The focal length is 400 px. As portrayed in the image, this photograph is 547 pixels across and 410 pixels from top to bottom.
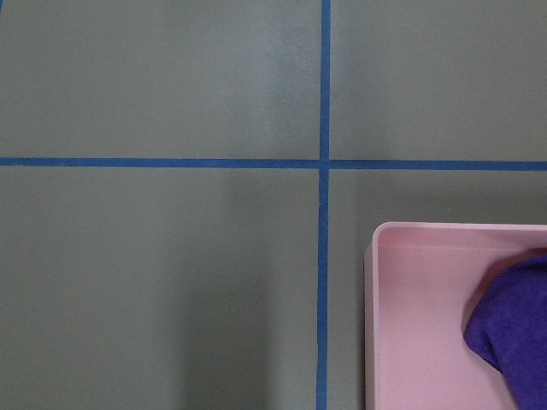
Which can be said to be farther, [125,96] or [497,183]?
[125,96]

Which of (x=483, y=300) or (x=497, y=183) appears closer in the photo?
(x=483, y=300)

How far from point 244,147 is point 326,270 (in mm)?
158

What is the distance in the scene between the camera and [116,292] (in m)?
0.412

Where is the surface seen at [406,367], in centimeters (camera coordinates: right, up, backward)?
(12.6, -15.7, -37.8)

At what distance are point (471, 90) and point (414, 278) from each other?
21.0 cm

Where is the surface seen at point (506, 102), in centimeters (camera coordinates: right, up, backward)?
(24.5, 10.8, -41.7)

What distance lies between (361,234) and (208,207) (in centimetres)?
16.3

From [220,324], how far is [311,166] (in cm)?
18.8

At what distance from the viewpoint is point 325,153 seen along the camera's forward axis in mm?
422

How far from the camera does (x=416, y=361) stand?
14.89 inches

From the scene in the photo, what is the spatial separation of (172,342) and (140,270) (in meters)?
0.081

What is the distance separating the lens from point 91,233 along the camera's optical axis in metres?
0.426

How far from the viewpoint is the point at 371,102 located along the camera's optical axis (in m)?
0.428

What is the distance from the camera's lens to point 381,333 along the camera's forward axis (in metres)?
0.384

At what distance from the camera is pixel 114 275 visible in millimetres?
416

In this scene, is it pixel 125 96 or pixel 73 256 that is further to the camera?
pixel 125 96

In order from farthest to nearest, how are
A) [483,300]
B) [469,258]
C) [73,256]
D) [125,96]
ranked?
[125,96] > [73,256] > [469,258] > [483,300]

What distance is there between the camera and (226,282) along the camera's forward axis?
40.6 centimetres

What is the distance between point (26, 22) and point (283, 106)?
0.333m

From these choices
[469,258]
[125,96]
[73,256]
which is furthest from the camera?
[125,96]

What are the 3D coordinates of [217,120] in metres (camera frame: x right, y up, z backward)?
(-0.063, 0.093, -0.437)

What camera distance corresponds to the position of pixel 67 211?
1.419 ft
